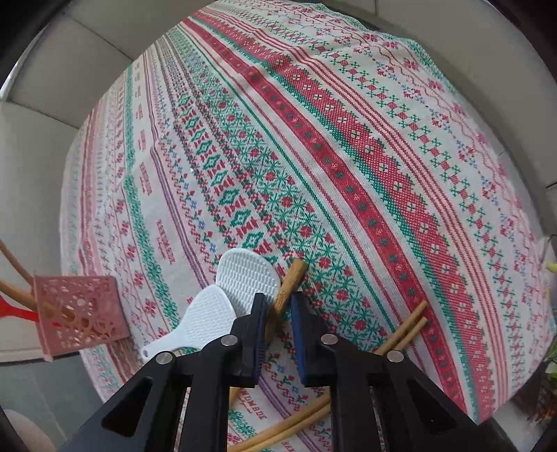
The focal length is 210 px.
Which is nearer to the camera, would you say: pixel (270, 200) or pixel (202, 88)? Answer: Pixel (270, 200).
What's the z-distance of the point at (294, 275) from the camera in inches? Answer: 4.9in.
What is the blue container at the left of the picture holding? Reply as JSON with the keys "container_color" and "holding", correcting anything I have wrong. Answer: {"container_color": "pink, not blue", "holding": "thin sticks"}
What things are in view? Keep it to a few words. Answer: Patterned cloth, brown sticks, white spoon-like pieces, pink container, black gripper fingers
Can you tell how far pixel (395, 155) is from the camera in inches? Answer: 4.6in.
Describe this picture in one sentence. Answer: A black gripper with ribbed fingers is held above a striped, flower-patterned cloth on which lie thin brown sticks and white spoon-like pieces, with a pink container at the left.
